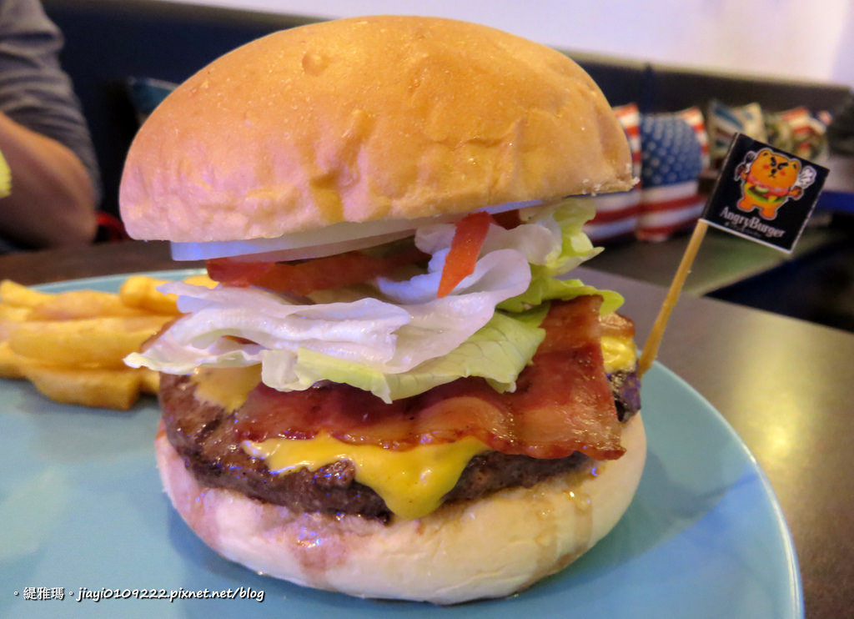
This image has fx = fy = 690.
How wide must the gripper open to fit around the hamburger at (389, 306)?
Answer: approximately 4 inches
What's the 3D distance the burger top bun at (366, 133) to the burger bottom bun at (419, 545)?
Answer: approximately 3 inches
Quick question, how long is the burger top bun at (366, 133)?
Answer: approximately 4 inches
